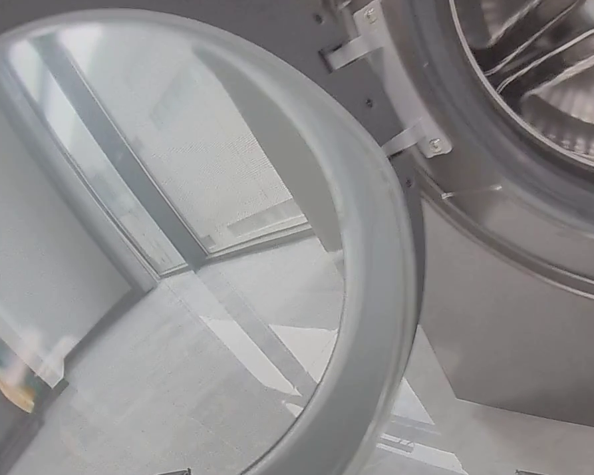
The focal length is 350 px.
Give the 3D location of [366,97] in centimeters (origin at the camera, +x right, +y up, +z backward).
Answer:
(4.7, 10.2, -24.3)

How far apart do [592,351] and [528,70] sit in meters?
0.382

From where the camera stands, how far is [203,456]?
2.489 feet

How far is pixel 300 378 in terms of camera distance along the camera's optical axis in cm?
81.9

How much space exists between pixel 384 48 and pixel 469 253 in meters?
0.196

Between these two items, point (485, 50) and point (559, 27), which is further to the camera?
point (485, 50)

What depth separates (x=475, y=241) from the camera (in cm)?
29.3

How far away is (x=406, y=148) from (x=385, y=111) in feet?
0.109

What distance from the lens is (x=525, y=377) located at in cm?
34.3

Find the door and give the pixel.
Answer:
(104,258)

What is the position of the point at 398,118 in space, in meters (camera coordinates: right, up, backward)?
(0.076, 0.095, -0.261)

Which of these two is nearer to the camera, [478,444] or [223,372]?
[478,444]

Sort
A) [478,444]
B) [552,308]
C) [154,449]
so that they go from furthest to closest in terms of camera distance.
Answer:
[154,449]
[478,444]
[552,308]

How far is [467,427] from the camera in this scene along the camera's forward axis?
44.1cm

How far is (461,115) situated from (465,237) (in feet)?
0.370

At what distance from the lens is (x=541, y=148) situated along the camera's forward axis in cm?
25.9

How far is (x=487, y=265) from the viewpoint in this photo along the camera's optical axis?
300 mm

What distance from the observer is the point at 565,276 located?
0.247 meters
